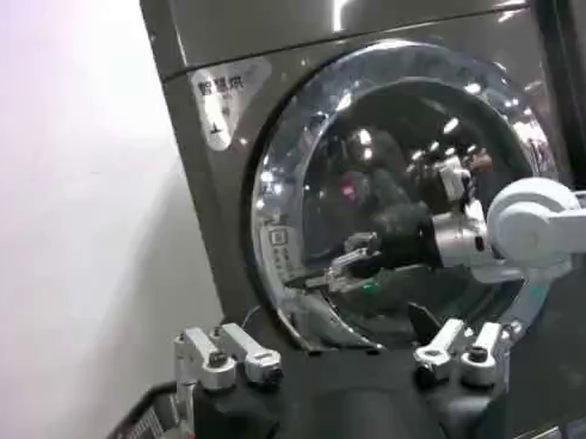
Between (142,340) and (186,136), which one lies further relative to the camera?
(142,340)

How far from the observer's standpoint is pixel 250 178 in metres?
0.603

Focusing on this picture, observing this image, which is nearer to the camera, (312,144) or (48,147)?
(312,144)

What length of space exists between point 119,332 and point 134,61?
0.915 meters

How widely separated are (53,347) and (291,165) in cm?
116.0

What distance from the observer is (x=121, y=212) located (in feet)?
4.429

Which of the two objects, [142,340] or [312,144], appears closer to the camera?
[312,144]

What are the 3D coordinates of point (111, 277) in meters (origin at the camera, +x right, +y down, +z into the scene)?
(-0.599, 0.192, 1.340)

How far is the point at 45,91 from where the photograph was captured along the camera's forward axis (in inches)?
52.12

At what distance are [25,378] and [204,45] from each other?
126.3 centimetres

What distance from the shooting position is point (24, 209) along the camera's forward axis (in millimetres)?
1307

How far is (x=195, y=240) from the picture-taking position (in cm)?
139.0

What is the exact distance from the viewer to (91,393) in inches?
52.13

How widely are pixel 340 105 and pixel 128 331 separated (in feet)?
3.648

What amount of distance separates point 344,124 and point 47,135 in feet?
3.700

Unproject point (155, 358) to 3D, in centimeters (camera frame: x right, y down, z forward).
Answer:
(-46.2, 47.1, 135.9)

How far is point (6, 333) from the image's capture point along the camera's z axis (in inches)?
50.89

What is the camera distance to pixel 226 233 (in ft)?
2.009

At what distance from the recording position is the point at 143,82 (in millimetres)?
1374

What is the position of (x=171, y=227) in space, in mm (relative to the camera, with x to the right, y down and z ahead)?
(-414, 27, 1376)

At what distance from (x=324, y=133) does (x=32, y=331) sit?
1223 millimetres
